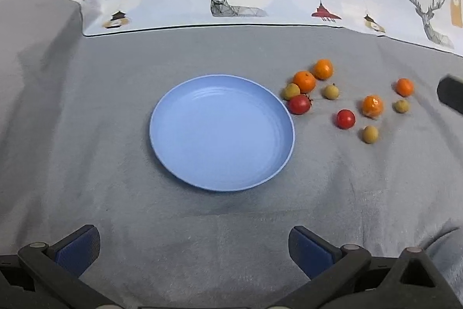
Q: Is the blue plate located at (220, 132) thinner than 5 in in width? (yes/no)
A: No.
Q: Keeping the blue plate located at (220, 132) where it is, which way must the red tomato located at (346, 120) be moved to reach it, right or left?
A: Left.
